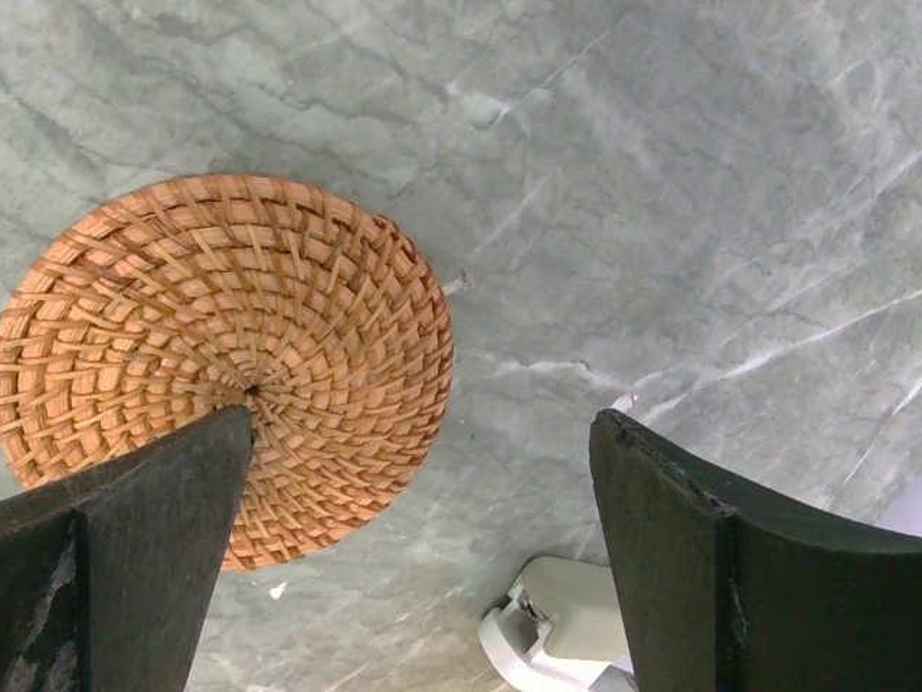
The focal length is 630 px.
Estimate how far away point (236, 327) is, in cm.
14.4
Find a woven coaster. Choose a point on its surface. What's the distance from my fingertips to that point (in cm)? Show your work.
Where the fingertips would meet: pixel (416, 422), depth ≈ 14.9 cm
Woven coaster: pixel (228, 291), depth ≈ 14.0 cm
Ahead = object depth - fingertip depth = 14.0 - 14.9 = -0.9 cm
Right of the fingertips ≈ -4.2 cm
Down from the fingertips ≈ -3.0 cm
Total distance = sqrt(ahead^2 + right^2 + down^2) = sqrt((-0.9)^2 + (-4.2)^2 + (-3.0)^2) = 5.2 cm
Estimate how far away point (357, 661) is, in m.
0.212
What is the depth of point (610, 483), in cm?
12.9
